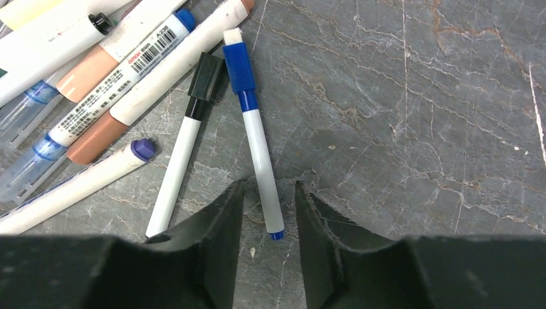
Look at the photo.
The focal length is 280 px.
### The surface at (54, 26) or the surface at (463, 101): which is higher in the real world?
Of the surface at (54, 26) and the surface at (463, 101), the surface at (54, 26) is higher.

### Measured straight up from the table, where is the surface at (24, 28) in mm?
Relative to the table, the height of the surface at (24, 28) is 19 mm.

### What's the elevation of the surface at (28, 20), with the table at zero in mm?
The surface at (28, 20) is 17 mm above the table.

